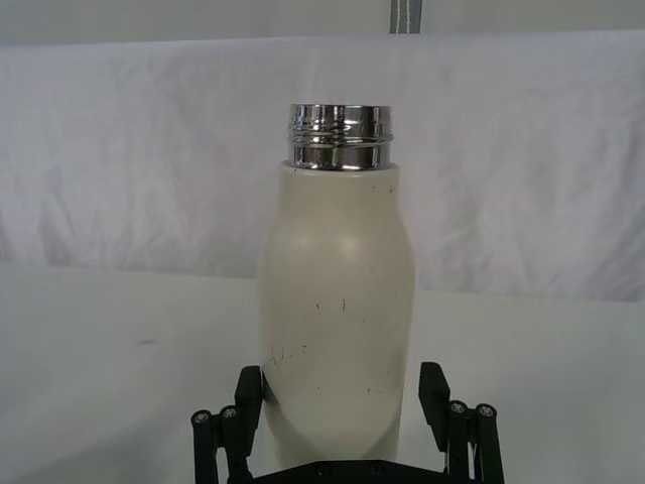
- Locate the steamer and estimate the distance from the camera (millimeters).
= not in the image
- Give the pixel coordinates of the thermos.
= 337,303
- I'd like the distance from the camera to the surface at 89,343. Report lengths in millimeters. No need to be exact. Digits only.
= 400
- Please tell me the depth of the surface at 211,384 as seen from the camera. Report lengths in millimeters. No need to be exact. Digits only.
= 340
